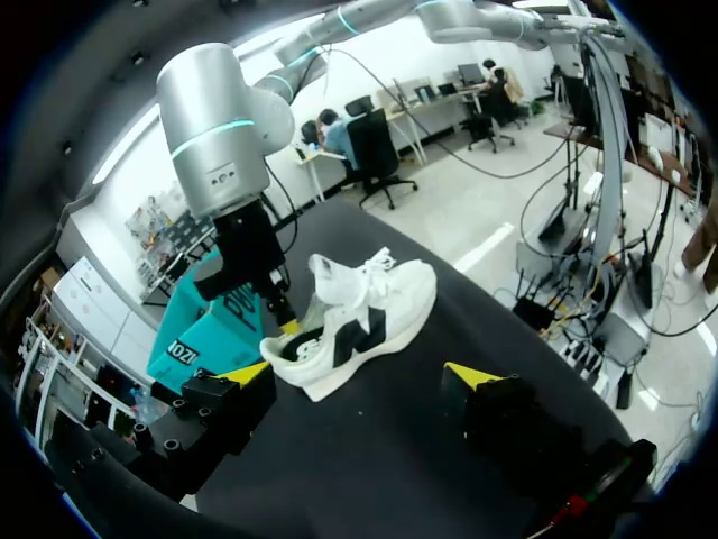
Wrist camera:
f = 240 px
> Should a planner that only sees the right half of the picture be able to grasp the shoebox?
no
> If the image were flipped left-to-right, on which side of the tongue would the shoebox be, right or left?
right
